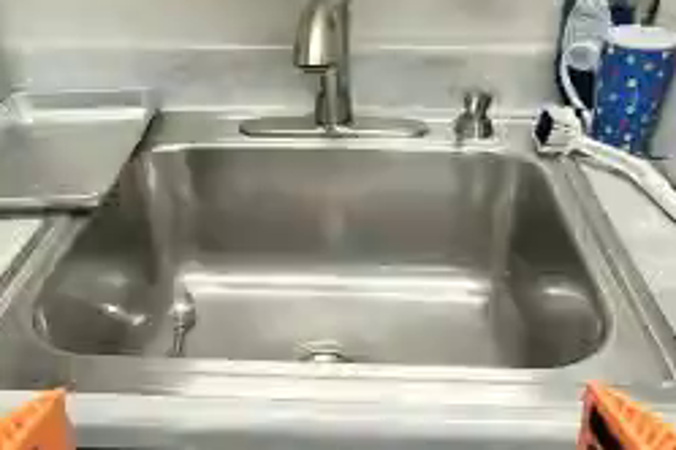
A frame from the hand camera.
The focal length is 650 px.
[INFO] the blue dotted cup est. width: 0.083 meters
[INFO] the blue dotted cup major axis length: 0.141 meters
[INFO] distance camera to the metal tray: 0.879 meters
